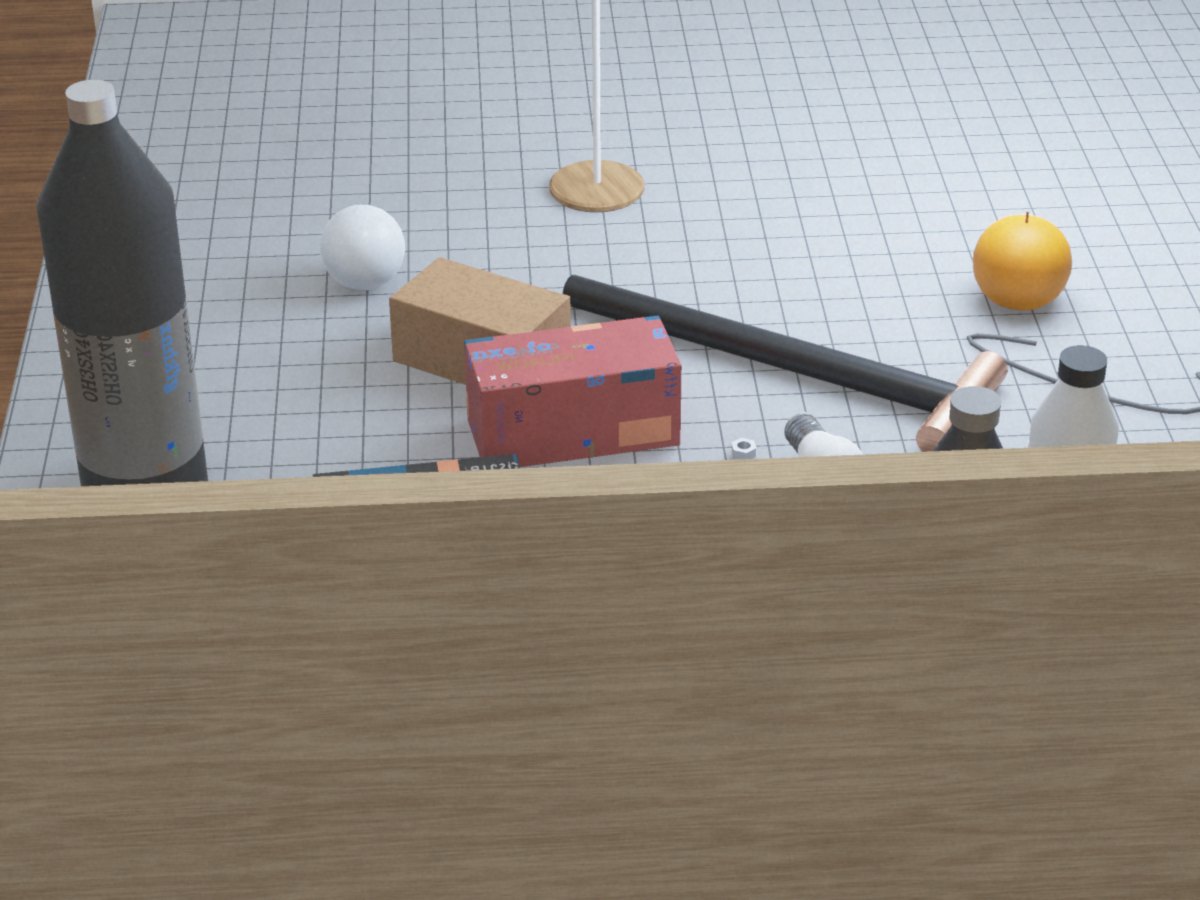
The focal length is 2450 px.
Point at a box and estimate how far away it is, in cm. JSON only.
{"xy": [574, 391], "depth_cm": 171.5}
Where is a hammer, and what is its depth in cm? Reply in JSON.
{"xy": [794, 353], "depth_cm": 182.3}
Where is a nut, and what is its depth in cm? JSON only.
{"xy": [743, 449], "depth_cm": 174.5}
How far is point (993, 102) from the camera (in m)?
2.19
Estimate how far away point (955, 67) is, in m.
2.25
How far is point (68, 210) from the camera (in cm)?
155.6
